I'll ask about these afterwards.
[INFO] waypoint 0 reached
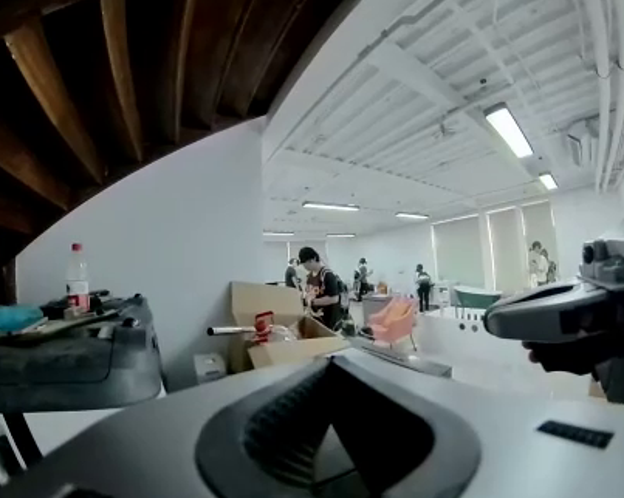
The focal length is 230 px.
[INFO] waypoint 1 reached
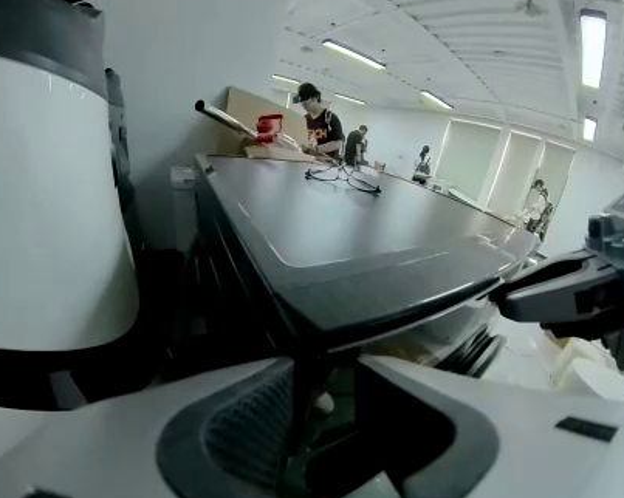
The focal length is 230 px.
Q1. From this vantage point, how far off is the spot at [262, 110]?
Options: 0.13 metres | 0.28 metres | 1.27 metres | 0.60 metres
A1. 1.27 metres

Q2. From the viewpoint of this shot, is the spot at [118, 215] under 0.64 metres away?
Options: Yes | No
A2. Yes

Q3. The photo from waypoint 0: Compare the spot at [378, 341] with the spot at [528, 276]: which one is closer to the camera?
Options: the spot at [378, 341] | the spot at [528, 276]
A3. the spot at [378, 341]

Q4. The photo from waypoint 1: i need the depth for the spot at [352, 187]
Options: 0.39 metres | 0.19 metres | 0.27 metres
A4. 0.39 metres

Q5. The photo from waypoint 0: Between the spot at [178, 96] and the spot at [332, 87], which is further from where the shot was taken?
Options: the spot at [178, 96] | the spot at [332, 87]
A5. the spot at [332, 87]

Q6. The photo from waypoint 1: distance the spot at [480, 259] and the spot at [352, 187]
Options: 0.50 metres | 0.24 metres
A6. 0.24 metres

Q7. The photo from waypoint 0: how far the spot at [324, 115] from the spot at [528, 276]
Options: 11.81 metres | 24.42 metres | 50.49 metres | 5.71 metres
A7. 5.71 metres

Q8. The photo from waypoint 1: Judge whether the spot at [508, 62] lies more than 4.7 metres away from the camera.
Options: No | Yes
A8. No

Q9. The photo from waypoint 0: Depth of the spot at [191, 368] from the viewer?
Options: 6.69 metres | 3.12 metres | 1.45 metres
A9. 1.45 metres

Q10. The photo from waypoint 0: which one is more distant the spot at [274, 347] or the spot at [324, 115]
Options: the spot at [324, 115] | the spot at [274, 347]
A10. the spot at [324, 115]

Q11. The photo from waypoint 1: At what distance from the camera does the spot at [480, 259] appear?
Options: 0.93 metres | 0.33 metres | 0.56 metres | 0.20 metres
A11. 0.20 metres

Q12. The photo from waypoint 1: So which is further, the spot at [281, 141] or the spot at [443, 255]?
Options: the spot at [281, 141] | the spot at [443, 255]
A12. the spot at [281, 141]

